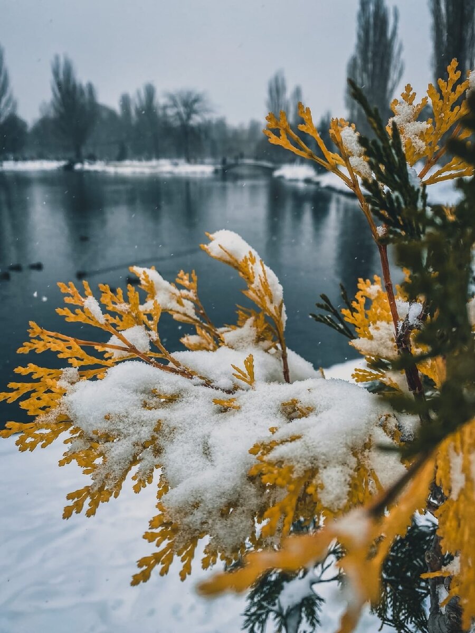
### What does the green foliage at (x=334, y=314) measure across? Measure in centimeters. Roughly is fine. Number only.
3

### Estimate depth: the green foliage at (x=334, y=314). Measure in centimeters. Roughly is fine. Number only.
27

